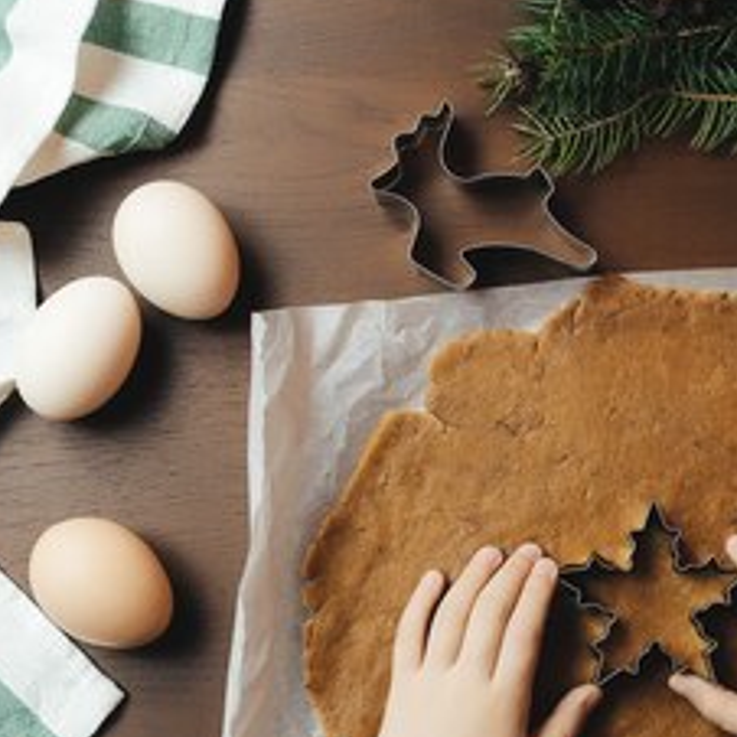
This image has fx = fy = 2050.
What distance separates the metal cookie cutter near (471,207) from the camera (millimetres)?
843
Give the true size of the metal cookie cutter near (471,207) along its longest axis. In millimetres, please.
92
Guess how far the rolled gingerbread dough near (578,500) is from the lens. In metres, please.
0.845
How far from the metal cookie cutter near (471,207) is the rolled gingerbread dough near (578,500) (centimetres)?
12.9
